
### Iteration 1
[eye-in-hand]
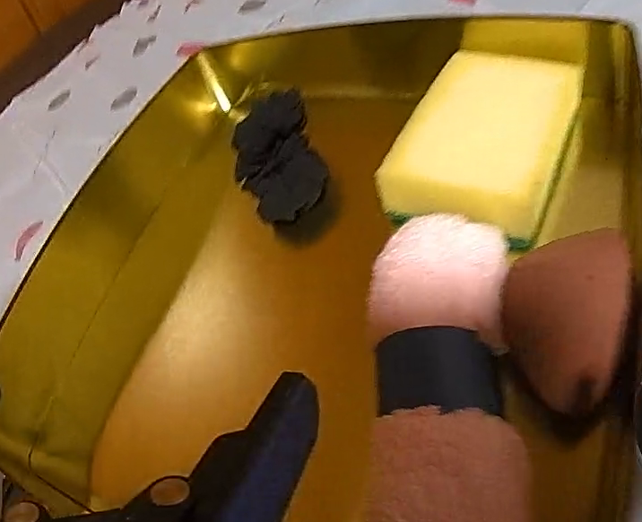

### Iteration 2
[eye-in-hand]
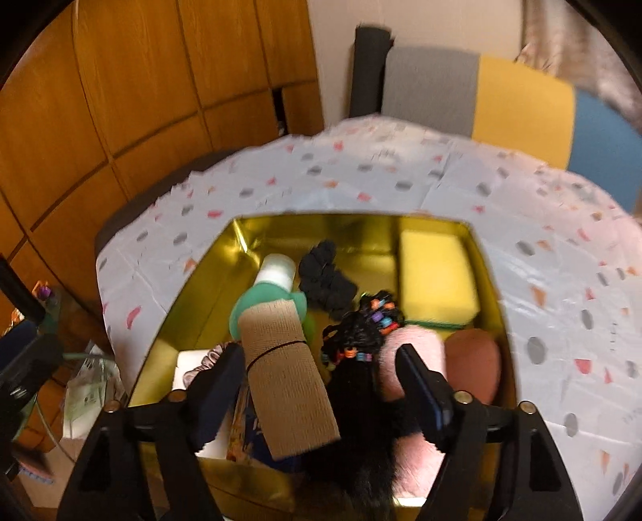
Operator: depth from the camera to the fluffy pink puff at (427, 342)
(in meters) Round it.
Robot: 0.16 metres, roughly.
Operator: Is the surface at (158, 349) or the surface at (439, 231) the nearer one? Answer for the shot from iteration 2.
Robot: That's the surface at (158, 349).
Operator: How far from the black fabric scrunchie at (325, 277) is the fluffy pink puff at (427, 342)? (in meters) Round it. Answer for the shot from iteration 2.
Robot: It comes to 0.11 metres.
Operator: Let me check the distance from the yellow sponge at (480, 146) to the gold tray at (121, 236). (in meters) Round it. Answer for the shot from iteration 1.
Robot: My estimate is 0.21 metres.
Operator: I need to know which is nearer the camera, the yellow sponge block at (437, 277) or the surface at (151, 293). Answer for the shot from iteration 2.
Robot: I'd say the yellow sponge block at (437, 277).
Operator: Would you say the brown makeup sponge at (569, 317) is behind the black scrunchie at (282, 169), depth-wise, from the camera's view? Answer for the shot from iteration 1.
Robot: No.
